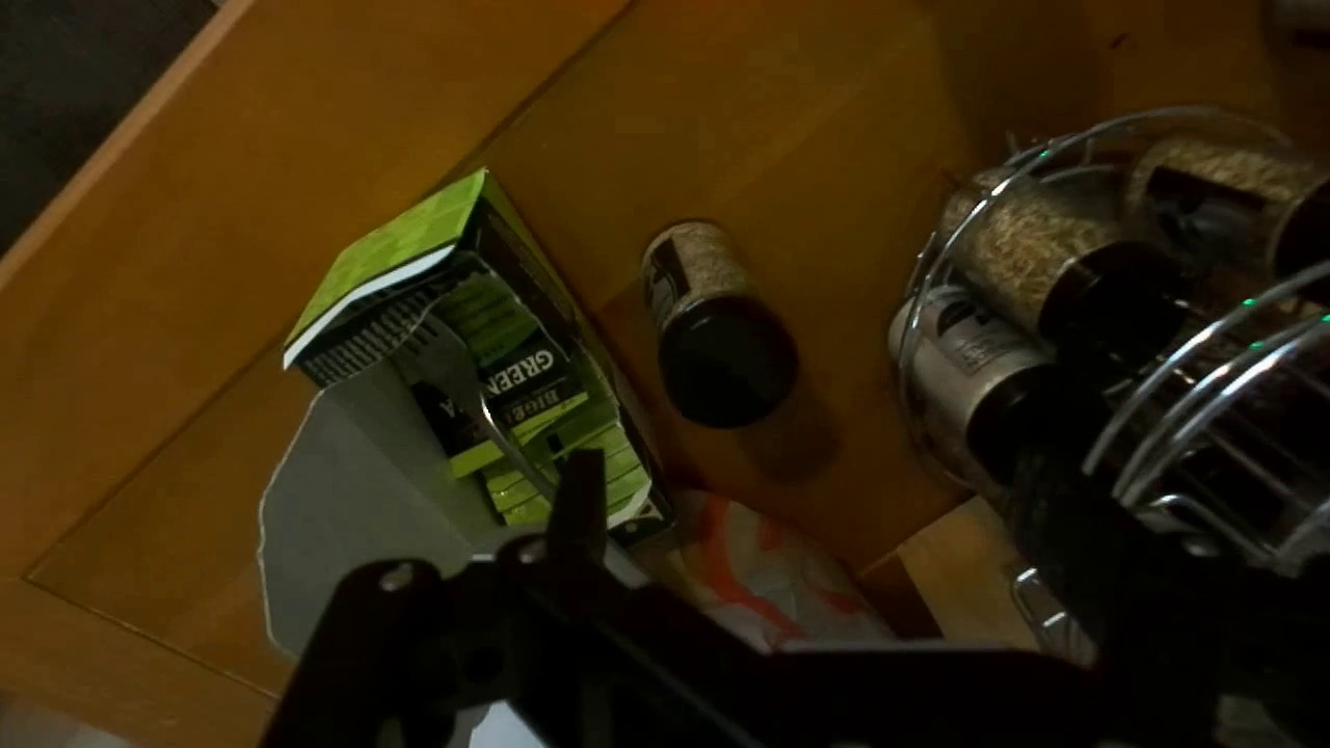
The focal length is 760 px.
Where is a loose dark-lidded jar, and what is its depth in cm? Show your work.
Position in the image: (707, 269)
Opposite edges: (657, 361), (758, 296)
Apparent size = sqrt((758 - 657)^2 + (361 - 296)^2) = 120 px
True size: about 3.8 cm
Distance = focal length * true size / apparent size = 760 * 3.8 / 120 = 24.1 cm
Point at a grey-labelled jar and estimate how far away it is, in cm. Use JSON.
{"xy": [960, 348], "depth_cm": 27.9}
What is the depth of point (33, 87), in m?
1.005
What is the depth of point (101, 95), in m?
1.018
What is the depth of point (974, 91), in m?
0.295
